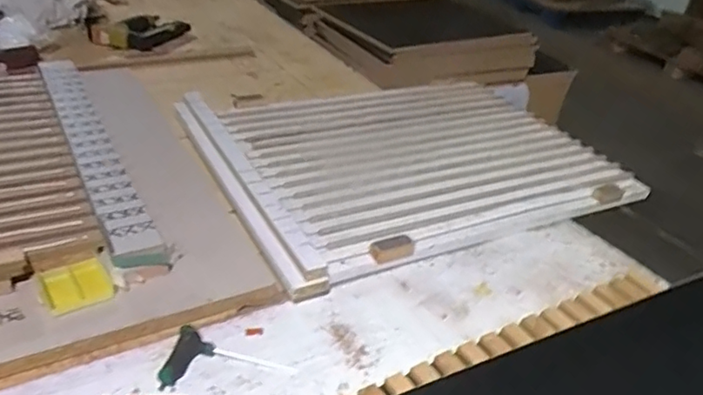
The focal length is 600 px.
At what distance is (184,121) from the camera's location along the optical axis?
38.45 inches

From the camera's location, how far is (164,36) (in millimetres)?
1316

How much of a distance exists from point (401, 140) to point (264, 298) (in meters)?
0.455

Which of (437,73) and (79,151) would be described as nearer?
(79,151)

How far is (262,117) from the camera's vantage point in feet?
3.403

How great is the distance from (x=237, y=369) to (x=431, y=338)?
0.206m

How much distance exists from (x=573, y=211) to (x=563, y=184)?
0.174 ft

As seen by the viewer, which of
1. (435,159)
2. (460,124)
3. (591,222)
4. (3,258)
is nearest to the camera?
(3,258)

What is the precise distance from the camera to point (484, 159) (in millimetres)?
1008

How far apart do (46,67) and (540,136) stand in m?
0.869

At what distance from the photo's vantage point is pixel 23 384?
0.556 meters

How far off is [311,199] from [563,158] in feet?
1.511

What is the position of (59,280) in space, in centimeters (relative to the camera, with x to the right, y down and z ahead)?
(-31.4, 8.9, 64.2)

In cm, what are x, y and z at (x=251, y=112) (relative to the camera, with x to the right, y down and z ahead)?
(-17.5, -14.9, 104.6)

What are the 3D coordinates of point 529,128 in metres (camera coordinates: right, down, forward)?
(0.330, -0.128, 1.106)

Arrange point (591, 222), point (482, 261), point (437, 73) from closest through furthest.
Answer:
point (482, 261), point (591, 222), point (437, 73)

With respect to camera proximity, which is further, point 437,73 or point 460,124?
point 437,73

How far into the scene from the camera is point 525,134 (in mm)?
1086

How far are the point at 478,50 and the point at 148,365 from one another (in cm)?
144.1

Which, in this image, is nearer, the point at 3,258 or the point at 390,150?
the point at 3,258

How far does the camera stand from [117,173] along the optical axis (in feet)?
2.502

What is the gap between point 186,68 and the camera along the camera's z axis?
1.143 m

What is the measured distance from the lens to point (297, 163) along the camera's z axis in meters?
0.922
